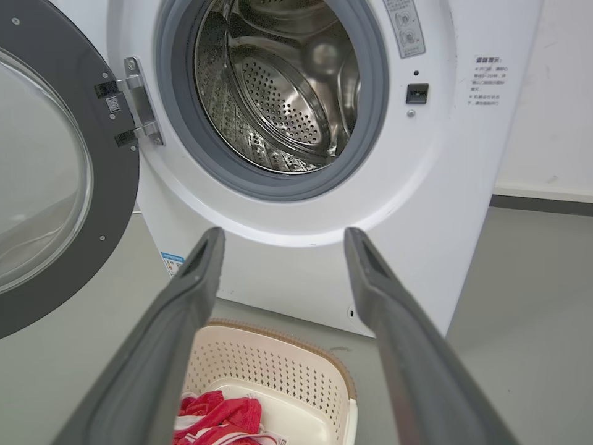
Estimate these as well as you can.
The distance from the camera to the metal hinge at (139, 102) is 0.474 metres.
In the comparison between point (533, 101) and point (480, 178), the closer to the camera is point (480, 178).
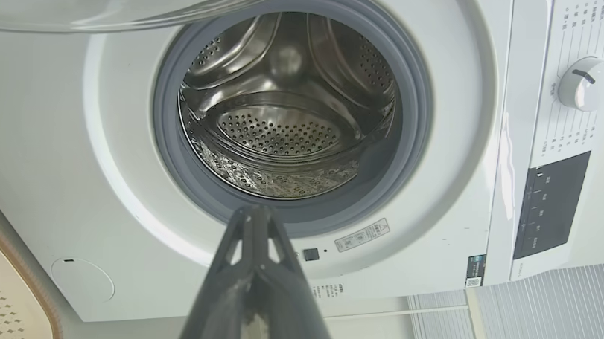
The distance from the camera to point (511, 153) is 0.478 metres.
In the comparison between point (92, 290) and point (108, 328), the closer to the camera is point (92, 290).
